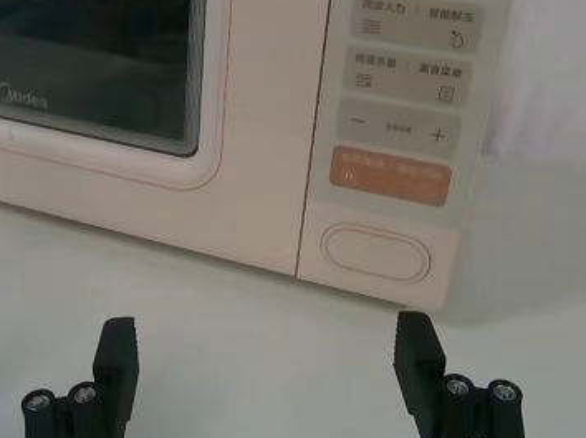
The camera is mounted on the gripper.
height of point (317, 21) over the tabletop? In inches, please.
Around 6.4 inches
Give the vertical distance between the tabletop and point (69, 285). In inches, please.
Around 0.0 inches
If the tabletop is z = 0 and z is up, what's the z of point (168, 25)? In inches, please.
Around 5.8 inches
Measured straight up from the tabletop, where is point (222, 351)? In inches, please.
Around 0.0 inches
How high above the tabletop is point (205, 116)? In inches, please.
Around 4.0 inches
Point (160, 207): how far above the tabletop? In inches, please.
Around 1.5 inches
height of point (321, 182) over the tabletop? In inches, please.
Around 3.0 inches
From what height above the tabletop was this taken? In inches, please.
Around 9.0 inches
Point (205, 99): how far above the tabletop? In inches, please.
Around 4.3 inches
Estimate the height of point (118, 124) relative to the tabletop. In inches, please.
Around 3.3 inches
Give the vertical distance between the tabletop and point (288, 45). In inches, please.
Around 5.8 inches
